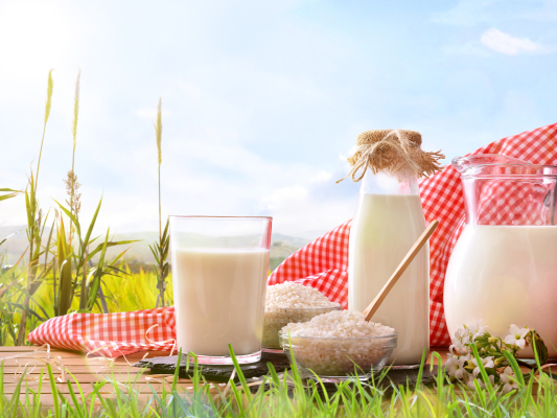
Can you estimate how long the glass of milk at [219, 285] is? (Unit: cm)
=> Approx. 11.3 cm.
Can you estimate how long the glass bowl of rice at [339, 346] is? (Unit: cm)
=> Approx. 8.0 cm.
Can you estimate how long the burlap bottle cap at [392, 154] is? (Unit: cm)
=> Approx. 7.5 cm.
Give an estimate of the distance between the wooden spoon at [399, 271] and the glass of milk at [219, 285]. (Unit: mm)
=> Approx. 139 mm.
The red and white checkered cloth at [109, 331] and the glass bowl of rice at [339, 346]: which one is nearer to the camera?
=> The glass bowl of rice.
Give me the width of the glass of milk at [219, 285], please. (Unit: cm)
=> Approx. 7.1 cm.
